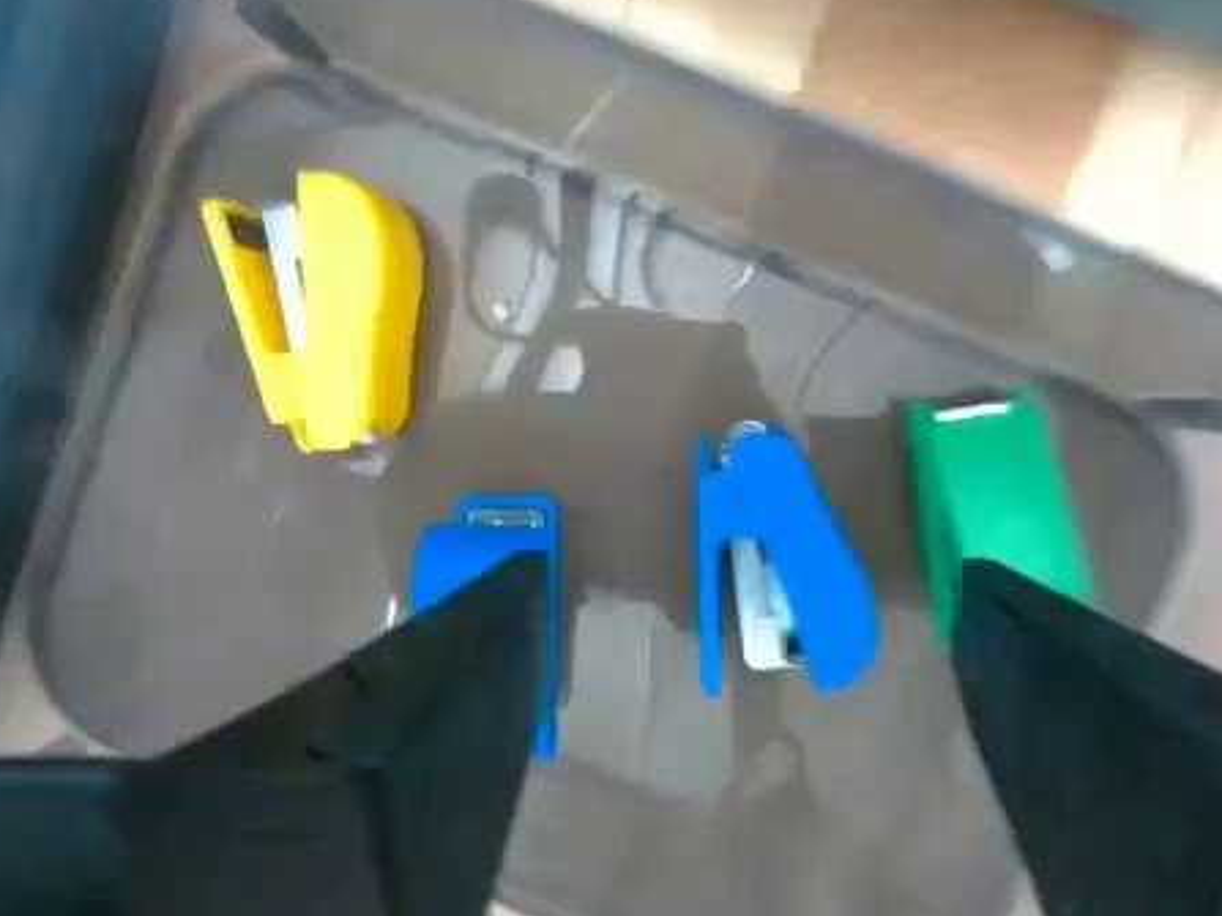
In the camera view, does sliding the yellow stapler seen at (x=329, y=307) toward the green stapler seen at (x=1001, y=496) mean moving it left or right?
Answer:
right
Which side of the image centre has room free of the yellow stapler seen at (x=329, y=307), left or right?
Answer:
right
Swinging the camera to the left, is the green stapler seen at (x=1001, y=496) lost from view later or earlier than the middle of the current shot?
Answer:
earlier
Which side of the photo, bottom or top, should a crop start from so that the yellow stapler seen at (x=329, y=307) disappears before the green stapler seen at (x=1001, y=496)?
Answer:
top
